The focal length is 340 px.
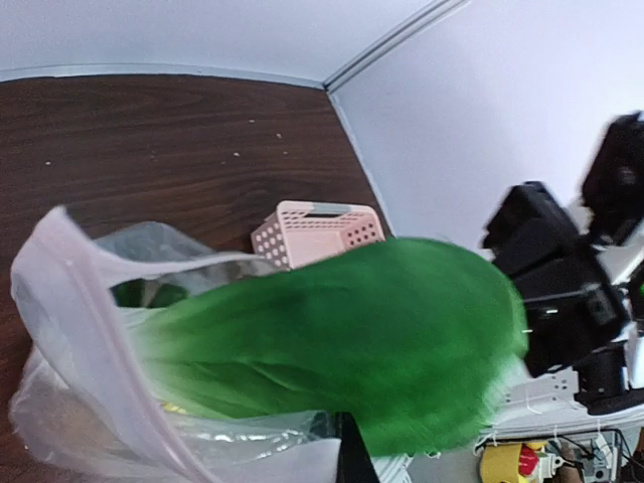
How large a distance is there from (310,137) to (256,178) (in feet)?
0.619

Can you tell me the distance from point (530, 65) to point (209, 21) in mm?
590

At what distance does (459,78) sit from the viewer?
615 millimetres

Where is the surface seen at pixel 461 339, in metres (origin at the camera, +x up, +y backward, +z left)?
(-0.026, -0.094, -0.039)

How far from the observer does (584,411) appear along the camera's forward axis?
59.2 cm

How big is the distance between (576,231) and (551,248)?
2.7cm

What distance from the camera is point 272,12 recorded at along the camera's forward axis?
1.468ft

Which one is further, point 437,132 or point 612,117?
point 437,132

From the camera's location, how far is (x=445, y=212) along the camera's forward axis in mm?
717

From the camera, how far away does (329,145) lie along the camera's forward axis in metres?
0.682

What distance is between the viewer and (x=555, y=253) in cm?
14.0

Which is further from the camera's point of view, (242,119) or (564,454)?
(564,454)

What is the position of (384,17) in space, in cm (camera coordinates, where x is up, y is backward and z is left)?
(48.2, -57.8, -11.2)

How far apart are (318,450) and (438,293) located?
0.060 metres

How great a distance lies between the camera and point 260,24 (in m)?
0.465

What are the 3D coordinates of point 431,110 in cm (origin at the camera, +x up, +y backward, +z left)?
(30.8, -67.1, -21.9)

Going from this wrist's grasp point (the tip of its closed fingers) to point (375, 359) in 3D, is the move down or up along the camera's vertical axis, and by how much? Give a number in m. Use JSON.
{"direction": "up", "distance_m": 0.021}

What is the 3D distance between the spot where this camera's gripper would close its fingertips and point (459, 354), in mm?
44

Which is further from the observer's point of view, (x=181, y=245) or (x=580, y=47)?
(x=580, y=47)

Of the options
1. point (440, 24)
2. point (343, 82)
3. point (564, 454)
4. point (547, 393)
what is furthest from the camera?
point (564, 454)

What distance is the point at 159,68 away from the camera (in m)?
0.434

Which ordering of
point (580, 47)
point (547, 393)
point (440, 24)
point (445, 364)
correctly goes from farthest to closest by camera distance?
point (440, 24), point (580, 47), point (547, 393), point (445, 364)

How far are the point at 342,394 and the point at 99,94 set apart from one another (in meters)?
0.482

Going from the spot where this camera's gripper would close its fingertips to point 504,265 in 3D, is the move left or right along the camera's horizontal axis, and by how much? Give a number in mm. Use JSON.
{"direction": "right", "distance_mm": 78}

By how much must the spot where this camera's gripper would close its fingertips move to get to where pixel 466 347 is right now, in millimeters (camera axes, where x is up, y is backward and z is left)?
(24, 0, -40)

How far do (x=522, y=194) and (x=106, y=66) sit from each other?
20.92 inches

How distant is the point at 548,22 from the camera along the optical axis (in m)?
0.467
